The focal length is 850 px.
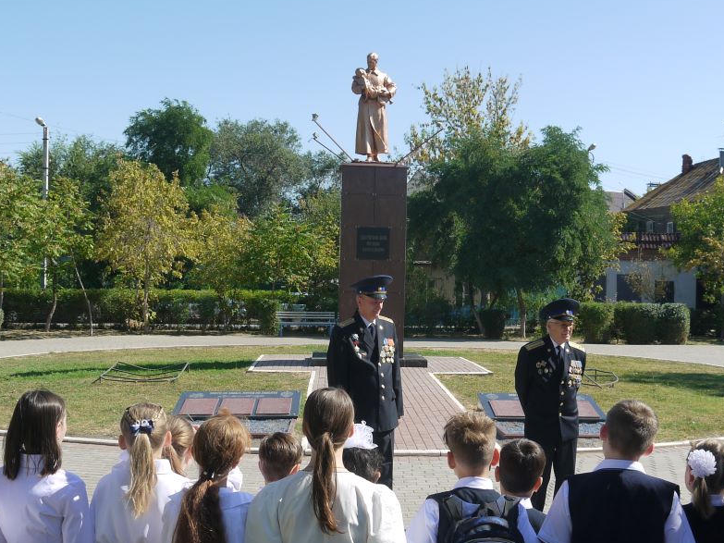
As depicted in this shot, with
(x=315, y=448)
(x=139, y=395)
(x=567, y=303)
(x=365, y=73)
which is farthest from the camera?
(x=365, y=73)

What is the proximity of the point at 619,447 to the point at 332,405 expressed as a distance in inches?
43.0

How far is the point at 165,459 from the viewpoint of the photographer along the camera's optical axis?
3637 millimetres

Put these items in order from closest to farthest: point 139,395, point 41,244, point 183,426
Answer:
point 183,426, point 139,395, point 41,244

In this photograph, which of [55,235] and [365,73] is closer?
[365,73]

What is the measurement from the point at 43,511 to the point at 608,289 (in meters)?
40.4

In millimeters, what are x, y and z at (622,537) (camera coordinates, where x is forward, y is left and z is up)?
(2911, -913, -934)

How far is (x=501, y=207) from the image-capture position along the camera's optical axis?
28.8 meters

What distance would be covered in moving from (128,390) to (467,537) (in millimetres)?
12166

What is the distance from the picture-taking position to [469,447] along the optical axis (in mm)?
3247

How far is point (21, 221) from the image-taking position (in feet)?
95.2

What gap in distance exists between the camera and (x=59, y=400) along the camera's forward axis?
3.51m

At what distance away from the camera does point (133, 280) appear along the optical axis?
3131cm

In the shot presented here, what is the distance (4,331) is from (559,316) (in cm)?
2680

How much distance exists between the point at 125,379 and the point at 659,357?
44.9 feet

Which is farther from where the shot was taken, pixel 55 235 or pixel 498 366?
pixel 55 235

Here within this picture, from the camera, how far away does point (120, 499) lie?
10.9 ft

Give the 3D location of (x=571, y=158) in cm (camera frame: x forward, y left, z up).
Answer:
(2856, -714, 384)

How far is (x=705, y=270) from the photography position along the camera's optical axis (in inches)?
1229

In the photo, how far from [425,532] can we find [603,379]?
1402 cm

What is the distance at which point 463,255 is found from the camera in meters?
29.2

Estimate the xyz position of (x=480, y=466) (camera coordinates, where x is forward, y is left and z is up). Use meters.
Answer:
(3.23, -0.45, -0.75)

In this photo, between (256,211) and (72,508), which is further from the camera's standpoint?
(256,211)
